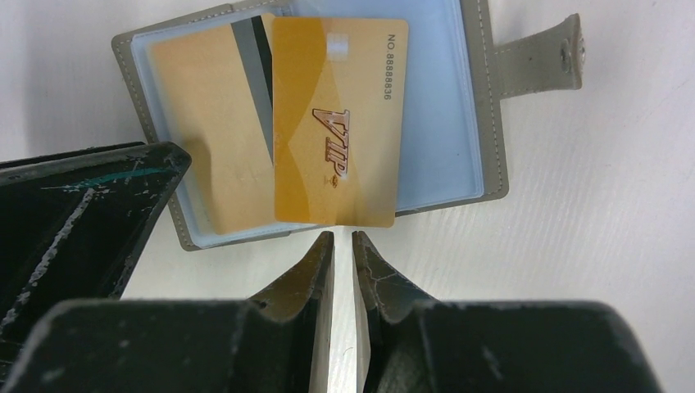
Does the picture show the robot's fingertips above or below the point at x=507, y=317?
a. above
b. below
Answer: a
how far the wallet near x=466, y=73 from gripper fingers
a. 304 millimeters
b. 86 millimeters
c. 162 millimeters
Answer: b
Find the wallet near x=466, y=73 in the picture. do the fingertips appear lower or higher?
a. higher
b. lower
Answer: b
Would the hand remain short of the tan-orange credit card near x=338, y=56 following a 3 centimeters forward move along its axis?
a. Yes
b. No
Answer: a
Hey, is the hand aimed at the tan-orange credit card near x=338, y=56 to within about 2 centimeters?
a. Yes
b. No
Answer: b
